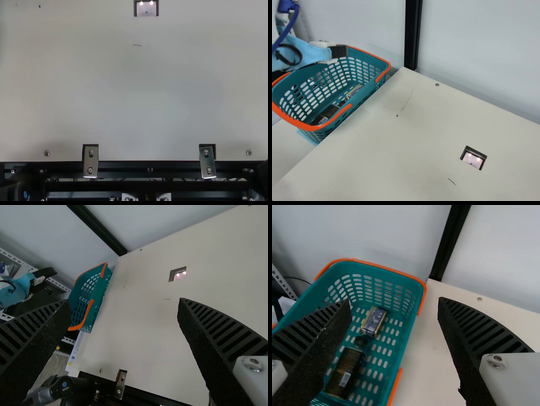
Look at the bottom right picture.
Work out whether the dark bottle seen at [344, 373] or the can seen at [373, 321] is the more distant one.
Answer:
The can, it's more distant.
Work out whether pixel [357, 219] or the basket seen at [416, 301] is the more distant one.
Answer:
Pixel [357, 219], it's more distant.
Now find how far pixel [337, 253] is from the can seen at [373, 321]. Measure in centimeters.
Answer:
My estimate is 33.4 cm.
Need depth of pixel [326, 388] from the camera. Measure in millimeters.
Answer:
I'd estimate 392 mm.
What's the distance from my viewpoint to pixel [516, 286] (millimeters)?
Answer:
497 mm, roughly.
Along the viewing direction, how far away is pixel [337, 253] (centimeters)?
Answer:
Looks like 64.8 cm.
